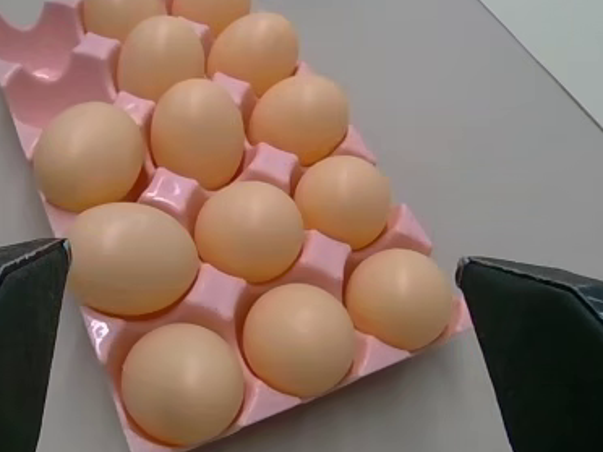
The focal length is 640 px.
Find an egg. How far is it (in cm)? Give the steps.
Pixel: (135, 256)
Opposite edges: (133, 203), (133, 315)
Size in the image = 315 - 203 = 112 px
Real size ≈ 4.1 cm
Distance = focal length · real size / size in the image = 640 · 4.1 / 112 = 23.4 cm
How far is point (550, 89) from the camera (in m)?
0.39
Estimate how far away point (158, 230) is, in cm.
23.2
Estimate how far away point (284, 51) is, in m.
0.31
